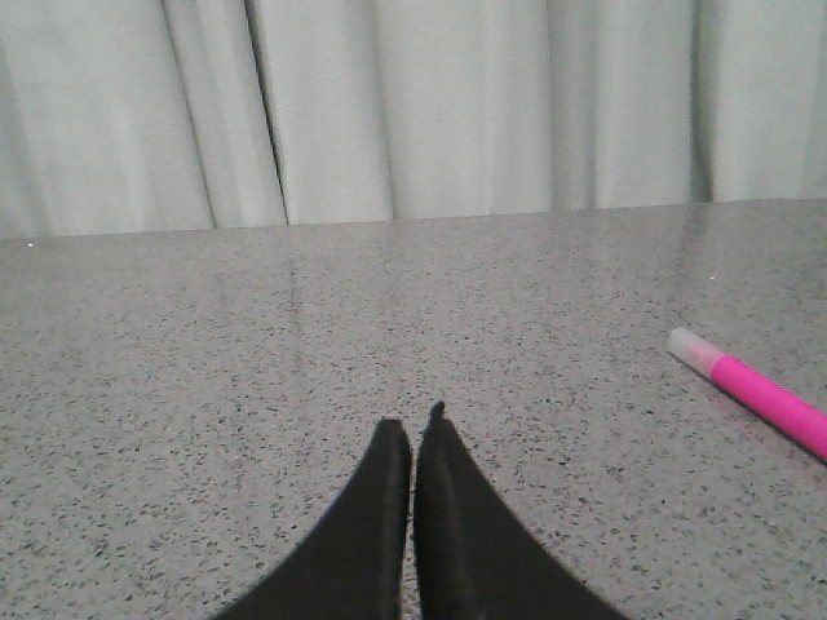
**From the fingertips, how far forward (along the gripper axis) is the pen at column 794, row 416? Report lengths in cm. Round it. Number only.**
13

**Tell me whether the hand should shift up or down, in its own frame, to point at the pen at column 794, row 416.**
down

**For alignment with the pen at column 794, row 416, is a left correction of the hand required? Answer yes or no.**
no

